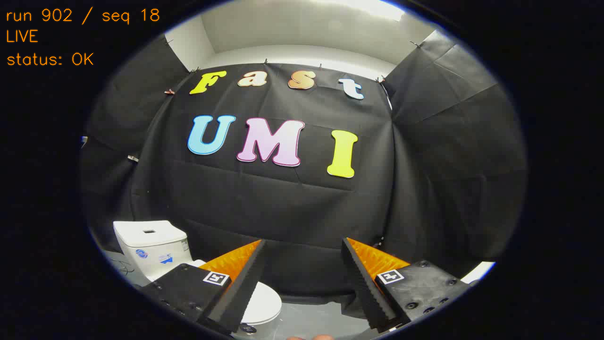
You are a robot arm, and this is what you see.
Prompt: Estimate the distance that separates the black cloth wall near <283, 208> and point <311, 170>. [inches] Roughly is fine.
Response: About 11 inches apart.

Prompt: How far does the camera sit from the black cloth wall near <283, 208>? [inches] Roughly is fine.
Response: I'd say 31 inches.

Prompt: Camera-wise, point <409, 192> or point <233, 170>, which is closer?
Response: Point <409, 192> is nearer the lens.

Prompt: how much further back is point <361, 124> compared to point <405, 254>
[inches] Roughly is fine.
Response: Around 13 inches, I think.

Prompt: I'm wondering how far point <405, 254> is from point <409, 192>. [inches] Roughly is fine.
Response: Somewhere around 15 inches.

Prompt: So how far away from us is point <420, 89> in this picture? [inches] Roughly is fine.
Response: Estimated at 22 inches.

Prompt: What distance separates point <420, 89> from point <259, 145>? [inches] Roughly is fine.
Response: ~41 inches

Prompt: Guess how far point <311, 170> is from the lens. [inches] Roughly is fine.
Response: Estimated at 33 inches.

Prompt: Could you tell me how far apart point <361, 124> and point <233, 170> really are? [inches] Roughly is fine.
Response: About 34 inches apart.

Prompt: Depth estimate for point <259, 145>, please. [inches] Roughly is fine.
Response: It's roughly 33 inches from the lens.

